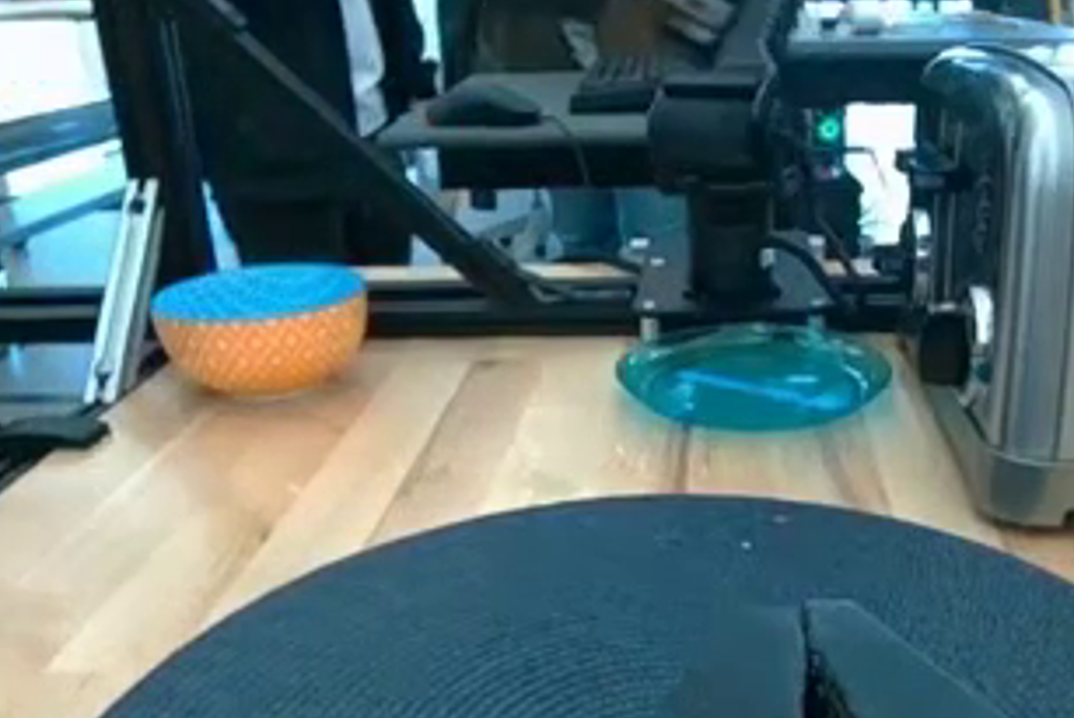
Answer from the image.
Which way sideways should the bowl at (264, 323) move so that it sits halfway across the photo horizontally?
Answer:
right
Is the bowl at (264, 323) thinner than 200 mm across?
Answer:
yep
